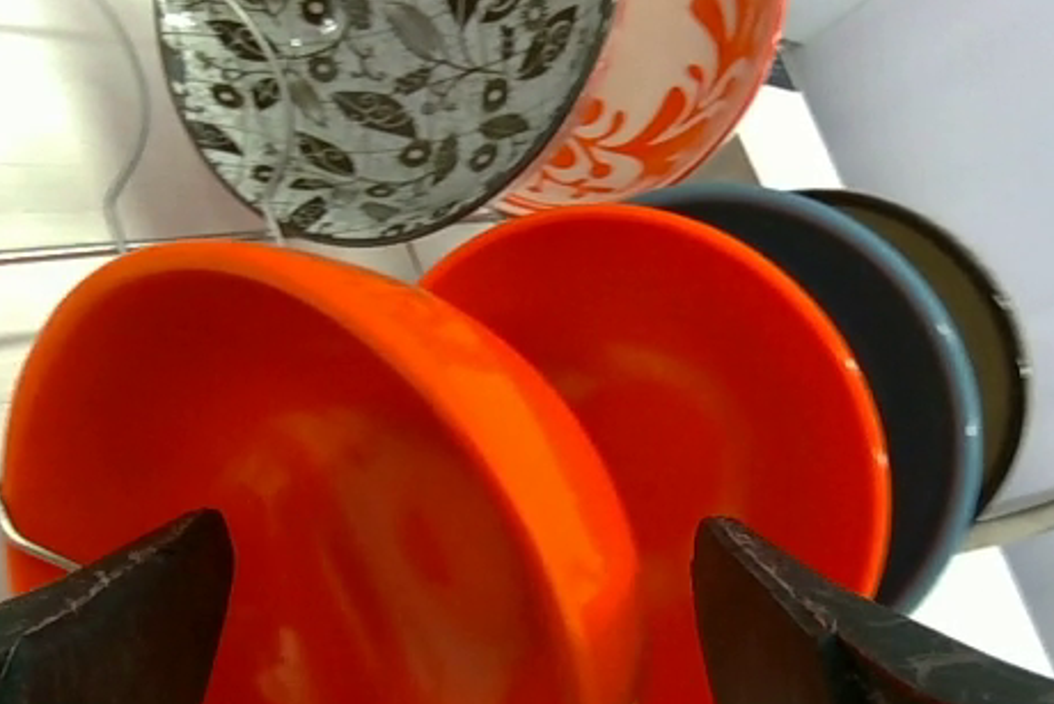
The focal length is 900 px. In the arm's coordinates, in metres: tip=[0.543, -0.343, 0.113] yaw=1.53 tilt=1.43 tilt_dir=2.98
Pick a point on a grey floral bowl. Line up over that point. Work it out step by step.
Grey floral bowl: at (431, 12)
Spot straight below the gripper: (447, 540)
Error right in the picture ≈ -0.001 m
Error up in the picture ≈ 0.150 m
Picture right, in the arm's axes = (cos(yaw), sin(yaw)) = (cos(1.53), sin(1.53)) = (0.041, 0.999)
Picture up, in the arm's axes = (-sin(yaw), cos(yaw)) = (-0.999, 0.041)
Move = error right × picture right + error up × picture up = -0.001 × (0.041, 0.999) + 0.150 × (-0.999, 0.041) = (-0.150, 0.005) m
New position = tip + move = (0.543, -0.343) + (-0.150, 0.005) = (0.393, -0.338) m
Distance to move = √((-0.150)² + 0.005²) = 0.150 m
Lined up to begin with (within 0.02 m)? 0.150 ≥ 0.02, so no
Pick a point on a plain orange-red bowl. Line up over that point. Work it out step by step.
Plain orange-red bowl: at (427, 661)
Spot straight below the gripper: (447, 540)
Error right in the picture ≈ 0.004 m
Error up in the picture ≈ -0.018 m
Picture right, in the arm's axes = (cos(yaw), sin(yaw)) = (cos(1.53), sin(1.53)) = (0.041, 0.999)
Picture up, in the arm's axes = (-sin(yaw), cos(yaw)) = (-0.999, 0.041)
Move = error right × picture right + error up × picture up = 0.004 × (0.041, 0.999) + (-0.018) × (-0.999, 0.041) = (0.018, 0.003) m
New position = tip + move = (0.543, -0.343) + (0.018, 0.003) = (0.561, -0.340) m
Distance to move = √(0.018² + 0.003²) = 0.018 m
Lined up to begin with (within 0.02 m)? 0.018 < 0.02, so yes
